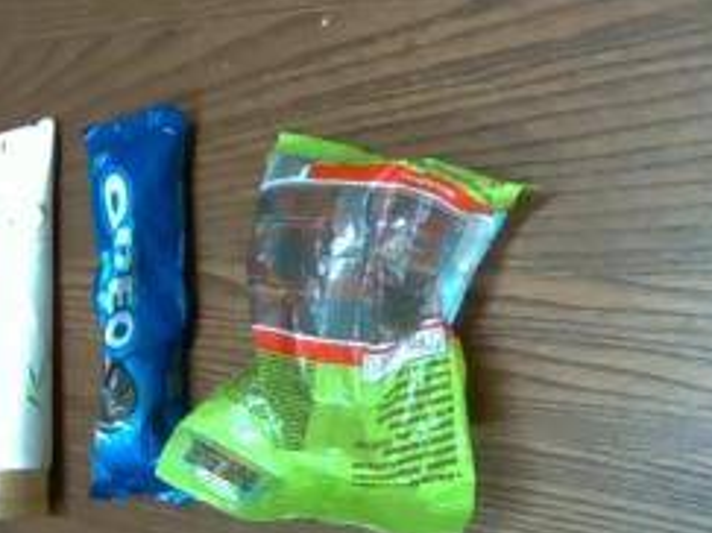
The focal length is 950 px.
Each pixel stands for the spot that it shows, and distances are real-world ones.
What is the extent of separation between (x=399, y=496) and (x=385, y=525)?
0.014m

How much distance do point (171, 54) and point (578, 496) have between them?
30.4cm

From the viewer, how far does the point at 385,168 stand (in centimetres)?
39.4

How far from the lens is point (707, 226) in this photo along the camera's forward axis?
35.4cm

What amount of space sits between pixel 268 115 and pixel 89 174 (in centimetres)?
9.7

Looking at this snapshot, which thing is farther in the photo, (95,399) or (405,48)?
(95,399)

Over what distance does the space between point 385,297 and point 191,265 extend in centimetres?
14.0

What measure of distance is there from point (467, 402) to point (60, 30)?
334 mm

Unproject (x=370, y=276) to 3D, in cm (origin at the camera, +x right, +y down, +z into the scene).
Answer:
(0.7, 0.5, 38.9)

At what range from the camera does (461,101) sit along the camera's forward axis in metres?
0.416

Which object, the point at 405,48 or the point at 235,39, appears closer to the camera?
the point at 405,48

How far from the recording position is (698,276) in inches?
13.96

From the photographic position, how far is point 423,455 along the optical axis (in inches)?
14.41

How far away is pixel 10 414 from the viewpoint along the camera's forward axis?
503mm

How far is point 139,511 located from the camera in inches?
19.50

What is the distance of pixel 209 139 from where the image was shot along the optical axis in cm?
48.9

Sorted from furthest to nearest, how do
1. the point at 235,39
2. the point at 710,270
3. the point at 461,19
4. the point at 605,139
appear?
the point at 235,39
the point at 461,19
the point at 605,139
the point at 710,270

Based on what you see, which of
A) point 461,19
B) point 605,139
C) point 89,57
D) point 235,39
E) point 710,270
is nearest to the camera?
point 710,270

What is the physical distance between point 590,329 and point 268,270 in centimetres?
14.0

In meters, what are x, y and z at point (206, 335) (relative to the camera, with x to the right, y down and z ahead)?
(-0.072, 0.035, 0.480)

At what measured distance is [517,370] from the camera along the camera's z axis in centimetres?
39.1

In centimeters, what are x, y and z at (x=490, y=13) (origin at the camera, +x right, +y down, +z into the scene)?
(5.9, -10.8, 41.2)
